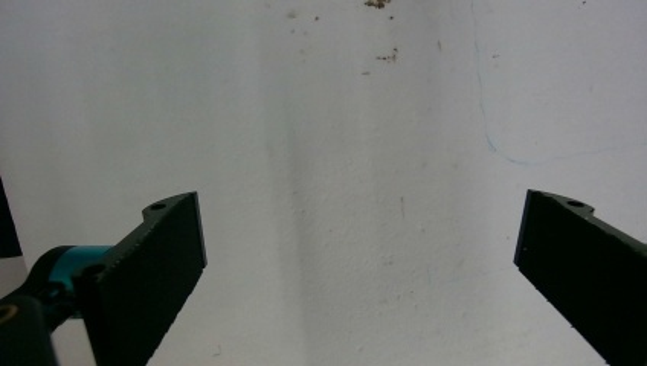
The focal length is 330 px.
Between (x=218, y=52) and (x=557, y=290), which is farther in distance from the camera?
(x=218, y=52)

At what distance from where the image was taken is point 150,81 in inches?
7.81

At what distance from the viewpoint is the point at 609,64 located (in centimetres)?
22.6

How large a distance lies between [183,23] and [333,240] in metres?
0.162

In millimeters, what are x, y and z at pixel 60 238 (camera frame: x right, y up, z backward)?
(-163, -35, -204)

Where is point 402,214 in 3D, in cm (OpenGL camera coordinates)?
(5.3, -2.1, -22.3)

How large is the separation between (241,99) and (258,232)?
0.277 feet

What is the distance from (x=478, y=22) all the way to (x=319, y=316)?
0.221m

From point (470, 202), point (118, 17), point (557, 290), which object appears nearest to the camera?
point (557, 290)

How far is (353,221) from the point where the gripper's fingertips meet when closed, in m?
0.110

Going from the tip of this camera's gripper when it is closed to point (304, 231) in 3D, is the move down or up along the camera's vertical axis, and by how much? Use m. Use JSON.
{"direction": "down", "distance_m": 0.025}

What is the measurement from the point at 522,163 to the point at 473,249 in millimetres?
68

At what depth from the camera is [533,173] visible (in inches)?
9.02

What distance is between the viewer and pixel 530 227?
93 mm

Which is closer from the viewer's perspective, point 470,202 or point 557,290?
point 557,290

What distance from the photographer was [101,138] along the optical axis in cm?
19.9

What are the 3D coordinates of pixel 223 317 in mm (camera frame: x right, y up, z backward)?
(-66, -90, -219)

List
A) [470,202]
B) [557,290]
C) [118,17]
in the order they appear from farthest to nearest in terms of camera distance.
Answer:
[470,202], [118,17], [557,290]

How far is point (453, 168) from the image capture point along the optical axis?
223 millimetres

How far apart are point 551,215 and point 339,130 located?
14.3 centimetres

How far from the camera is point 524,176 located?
0.229 meters

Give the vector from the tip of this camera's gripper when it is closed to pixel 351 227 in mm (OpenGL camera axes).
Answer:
(10, -24, -108)

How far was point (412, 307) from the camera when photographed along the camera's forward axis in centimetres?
23.1

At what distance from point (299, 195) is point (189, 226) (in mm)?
124

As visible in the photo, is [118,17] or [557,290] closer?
[557,290]

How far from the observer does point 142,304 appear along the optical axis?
70mm

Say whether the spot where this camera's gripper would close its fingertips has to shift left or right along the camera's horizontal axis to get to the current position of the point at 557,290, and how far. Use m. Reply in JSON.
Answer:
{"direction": "right", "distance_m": 0.050}
